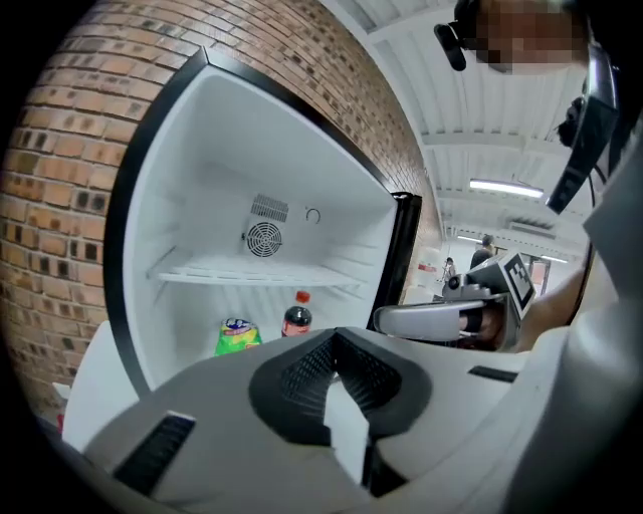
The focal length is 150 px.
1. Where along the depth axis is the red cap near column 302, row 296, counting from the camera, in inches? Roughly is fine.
11 inches
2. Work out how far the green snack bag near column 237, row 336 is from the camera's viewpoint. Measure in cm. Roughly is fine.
26 centimetres
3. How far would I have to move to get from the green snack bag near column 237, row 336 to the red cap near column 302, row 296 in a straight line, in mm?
164 millimetres
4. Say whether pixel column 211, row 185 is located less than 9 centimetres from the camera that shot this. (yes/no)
no
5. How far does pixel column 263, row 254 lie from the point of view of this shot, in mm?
321 millimetres
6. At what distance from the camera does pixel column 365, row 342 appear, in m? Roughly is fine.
0.08 metres
